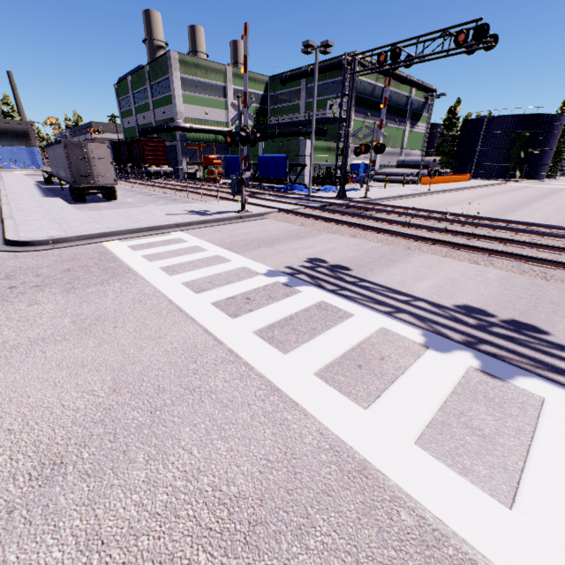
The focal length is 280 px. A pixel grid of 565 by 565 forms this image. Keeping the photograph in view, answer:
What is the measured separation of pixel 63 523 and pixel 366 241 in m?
10.4

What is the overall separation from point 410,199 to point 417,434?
24.1 m

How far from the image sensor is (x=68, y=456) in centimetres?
276

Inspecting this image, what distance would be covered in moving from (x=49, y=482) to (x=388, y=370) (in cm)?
393

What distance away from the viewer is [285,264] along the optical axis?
8102 mm

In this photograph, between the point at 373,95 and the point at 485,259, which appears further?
the point at 373,95

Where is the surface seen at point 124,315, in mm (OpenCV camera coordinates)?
(-2965, 619, 5285)

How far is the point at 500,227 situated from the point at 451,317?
950 cm

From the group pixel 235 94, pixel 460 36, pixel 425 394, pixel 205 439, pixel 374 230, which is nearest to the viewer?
pixel 205 439

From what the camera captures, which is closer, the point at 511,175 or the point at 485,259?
the point at 485,259

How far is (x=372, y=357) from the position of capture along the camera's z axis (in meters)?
4.25

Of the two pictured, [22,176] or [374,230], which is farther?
[22,176]

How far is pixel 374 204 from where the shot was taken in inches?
722

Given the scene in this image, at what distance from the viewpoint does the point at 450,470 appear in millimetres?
2707

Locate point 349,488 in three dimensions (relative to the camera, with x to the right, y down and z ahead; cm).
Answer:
(60, 185, 254)

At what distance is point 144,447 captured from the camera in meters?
2.87

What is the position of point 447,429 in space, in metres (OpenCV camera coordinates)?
(1.82, 1.62, 3.12)

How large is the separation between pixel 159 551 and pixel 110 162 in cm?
2327

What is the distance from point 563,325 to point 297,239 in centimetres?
758

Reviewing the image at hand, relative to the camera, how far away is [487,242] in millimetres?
10445

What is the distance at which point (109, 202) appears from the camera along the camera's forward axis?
67.4ft

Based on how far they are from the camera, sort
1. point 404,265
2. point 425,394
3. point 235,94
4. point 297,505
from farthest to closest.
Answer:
point 235,94
point 404,265
point 425,394
point 297,505

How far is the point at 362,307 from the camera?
18.8 feet
